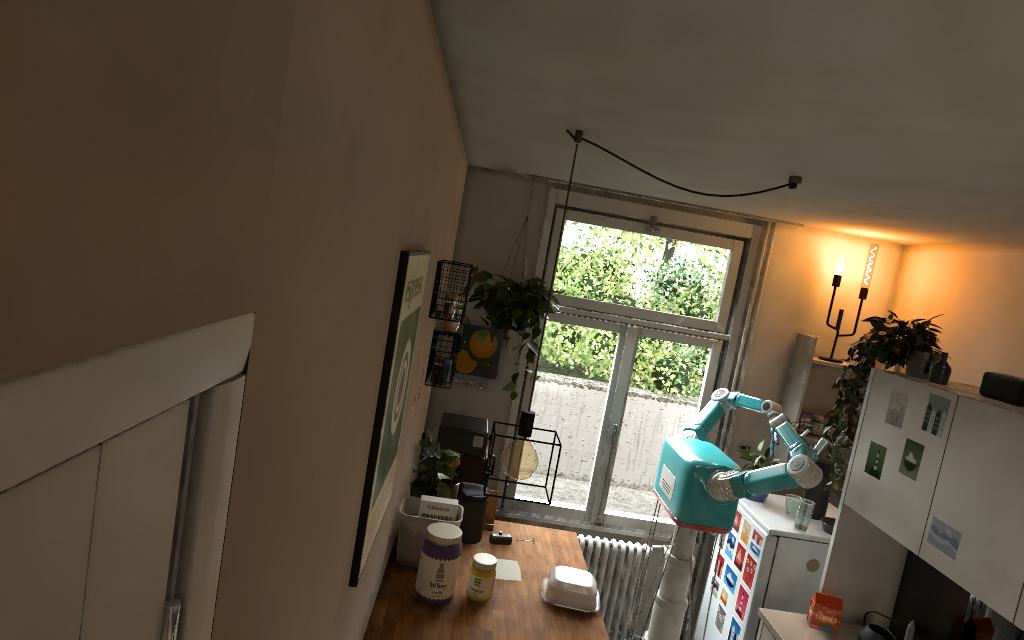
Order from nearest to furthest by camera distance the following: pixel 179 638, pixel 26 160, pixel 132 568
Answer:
pixel 26 160
pixel 132 568
pixel 179 638

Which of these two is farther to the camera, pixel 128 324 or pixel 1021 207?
pixel 1021 207

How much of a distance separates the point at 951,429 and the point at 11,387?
241.4 centimetres

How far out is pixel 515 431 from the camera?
350.2 centimetres

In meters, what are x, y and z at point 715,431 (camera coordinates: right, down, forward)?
(1.115, 0.611, 3.492)

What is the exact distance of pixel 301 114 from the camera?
538 millimetres

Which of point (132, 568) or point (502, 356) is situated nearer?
point (132, 568)

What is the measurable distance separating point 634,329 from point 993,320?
5.158 feet

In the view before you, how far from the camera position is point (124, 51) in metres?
0.283

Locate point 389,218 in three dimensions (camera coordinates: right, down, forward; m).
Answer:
(-0.209, -0.173, 1.088)

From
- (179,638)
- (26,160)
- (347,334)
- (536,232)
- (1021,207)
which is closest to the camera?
(26,160)

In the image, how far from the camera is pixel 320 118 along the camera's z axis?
1.947ft

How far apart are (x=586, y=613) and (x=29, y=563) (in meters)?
2.177

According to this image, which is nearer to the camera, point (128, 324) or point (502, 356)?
point (128, 324)

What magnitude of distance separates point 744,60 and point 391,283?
0.768 metres

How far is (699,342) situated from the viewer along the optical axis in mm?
3443

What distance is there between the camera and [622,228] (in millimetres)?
3359

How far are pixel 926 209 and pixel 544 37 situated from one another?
5.879 ft

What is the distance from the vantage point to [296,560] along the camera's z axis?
0.814 meters

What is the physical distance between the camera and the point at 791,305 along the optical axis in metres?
3.445

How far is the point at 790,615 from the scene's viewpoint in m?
2.555

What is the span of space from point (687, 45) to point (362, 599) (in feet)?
5.074

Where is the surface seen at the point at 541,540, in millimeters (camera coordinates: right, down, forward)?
(127, 946, 2733)
